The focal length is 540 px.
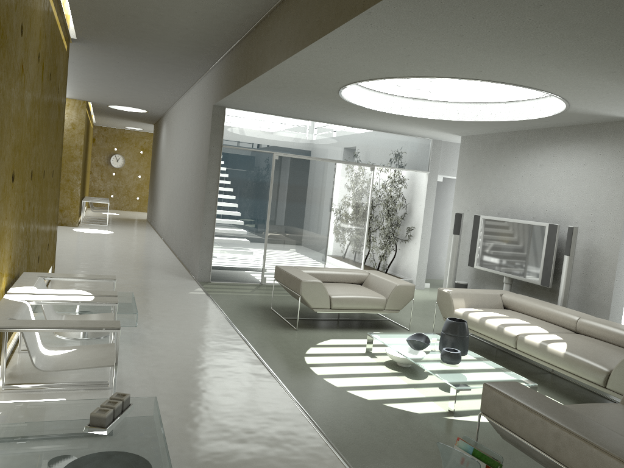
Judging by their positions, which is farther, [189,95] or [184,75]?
[189,95]

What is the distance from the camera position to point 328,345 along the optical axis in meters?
5.57

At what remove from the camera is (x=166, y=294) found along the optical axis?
7.19 meters

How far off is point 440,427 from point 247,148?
18.4ft

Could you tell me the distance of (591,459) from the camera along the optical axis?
240cm

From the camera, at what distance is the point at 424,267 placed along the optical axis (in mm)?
9781

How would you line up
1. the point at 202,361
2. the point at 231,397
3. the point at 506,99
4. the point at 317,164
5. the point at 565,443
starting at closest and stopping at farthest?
the point at 565,443, the point at 231,397, the point at 202,361, the point at 506,99, the point at 317,164

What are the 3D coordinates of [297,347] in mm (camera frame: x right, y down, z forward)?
(-149, 1131, 5408)

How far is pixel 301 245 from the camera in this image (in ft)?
29.0

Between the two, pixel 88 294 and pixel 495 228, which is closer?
pixel 88 294

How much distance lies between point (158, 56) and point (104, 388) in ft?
18.3

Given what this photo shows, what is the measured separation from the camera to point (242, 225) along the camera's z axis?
8.51 meters

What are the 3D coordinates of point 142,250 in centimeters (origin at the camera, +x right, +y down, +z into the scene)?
(-347, 34, 1110)

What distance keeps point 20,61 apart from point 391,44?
103 inches

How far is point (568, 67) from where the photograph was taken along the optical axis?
4.15 meters

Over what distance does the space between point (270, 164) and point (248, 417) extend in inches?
215

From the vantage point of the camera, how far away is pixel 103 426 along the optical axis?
260cm

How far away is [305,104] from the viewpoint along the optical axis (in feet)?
23.6

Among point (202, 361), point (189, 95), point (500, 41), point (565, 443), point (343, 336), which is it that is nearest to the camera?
point (565, 443)

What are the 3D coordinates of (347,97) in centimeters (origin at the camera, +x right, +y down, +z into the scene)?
(43, -164, 650)

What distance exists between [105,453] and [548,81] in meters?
4.35

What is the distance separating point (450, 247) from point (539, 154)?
7.33ft
